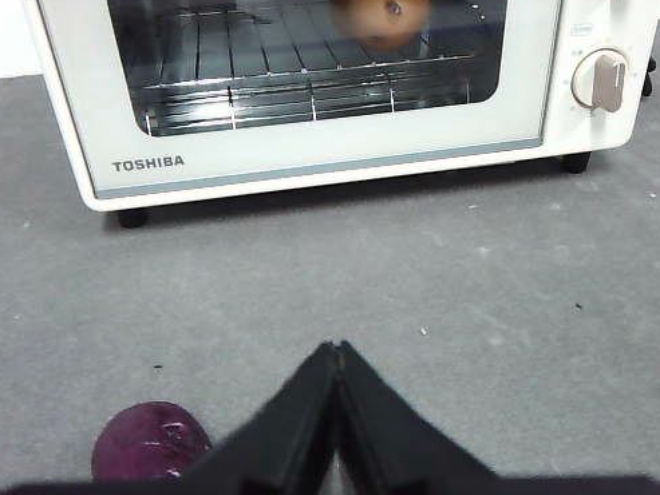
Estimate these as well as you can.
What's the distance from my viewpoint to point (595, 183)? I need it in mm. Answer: Estimated at 429 mm.
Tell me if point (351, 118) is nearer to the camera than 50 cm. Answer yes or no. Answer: Yes.
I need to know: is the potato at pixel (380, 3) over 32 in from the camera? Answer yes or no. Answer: No.
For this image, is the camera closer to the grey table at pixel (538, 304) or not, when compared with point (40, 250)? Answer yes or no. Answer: Yes.
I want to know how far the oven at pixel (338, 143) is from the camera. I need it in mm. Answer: Estimated at 386 mm.
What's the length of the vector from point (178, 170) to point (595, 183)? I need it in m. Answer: Around 0.286 m.
